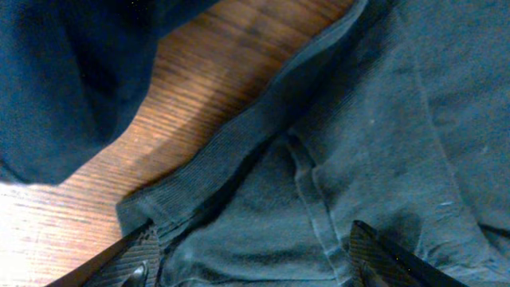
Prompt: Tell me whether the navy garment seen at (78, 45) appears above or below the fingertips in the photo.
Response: above

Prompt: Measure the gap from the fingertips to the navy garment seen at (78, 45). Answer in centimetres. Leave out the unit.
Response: 7.8

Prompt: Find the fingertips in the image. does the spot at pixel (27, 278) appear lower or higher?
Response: lower

